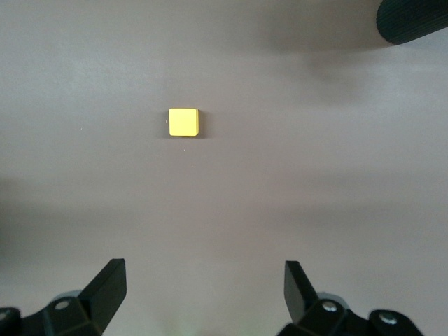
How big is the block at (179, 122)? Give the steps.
Physical span ~ 5.7 cm
Opposite edges: (169, 122), (199, 122)
Span in the image = 199 - 169 = 30 px
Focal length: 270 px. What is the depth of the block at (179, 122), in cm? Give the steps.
Distance = focal length * physical span / span in the image = 270 * 5.7 / 30 = 51.3 cm
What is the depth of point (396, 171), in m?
0.566
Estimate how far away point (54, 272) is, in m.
0.612
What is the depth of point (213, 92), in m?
0.533
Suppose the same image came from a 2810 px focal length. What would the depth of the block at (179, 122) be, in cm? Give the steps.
Distance = focal length * physical span / span in the image = 2810 * 5.7 / 30 = 533.9 cm
